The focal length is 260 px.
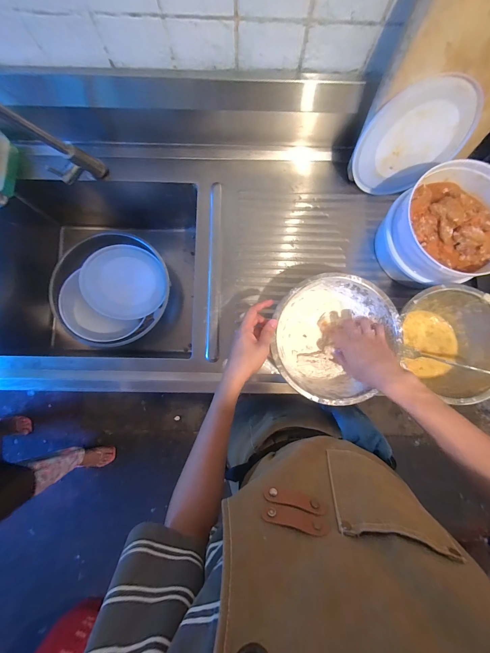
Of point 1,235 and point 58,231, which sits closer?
point 1,235

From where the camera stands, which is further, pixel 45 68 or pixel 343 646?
pixel 45 68

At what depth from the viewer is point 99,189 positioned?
30.33 inches

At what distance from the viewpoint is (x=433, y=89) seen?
1.381ft

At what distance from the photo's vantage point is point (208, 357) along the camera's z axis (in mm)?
560

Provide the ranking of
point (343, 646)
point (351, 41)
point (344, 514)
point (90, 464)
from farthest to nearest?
point (90, 464)
point (351, 41)
point (344, 514)
point (343, 646)

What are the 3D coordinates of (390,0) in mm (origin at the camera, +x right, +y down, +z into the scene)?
(210, -470, 377)

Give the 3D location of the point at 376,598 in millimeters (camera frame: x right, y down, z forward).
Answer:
(101, 208, 200)

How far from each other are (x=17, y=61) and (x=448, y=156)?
834 millimetres

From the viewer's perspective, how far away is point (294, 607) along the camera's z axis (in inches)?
7.69

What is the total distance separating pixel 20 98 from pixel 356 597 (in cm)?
88.4

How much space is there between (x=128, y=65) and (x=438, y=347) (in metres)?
0.819

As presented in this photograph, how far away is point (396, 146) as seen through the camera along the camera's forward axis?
502 millimetres

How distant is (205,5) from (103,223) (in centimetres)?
63.0

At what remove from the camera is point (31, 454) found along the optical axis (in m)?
1.356

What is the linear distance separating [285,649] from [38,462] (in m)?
1.331

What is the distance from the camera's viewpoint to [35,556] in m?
1.321

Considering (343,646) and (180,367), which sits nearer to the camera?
(343,646)

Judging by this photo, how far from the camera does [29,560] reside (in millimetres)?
1310

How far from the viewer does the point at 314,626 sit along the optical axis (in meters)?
0.184

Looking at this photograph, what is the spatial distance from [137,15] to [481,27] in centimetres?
49.4

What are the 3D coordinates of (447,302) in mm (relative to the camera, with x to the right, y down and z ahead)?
(413, -48, 533)

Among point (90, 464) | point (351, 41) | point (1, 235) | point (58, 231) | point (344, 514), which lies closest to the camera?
point (344, 514)
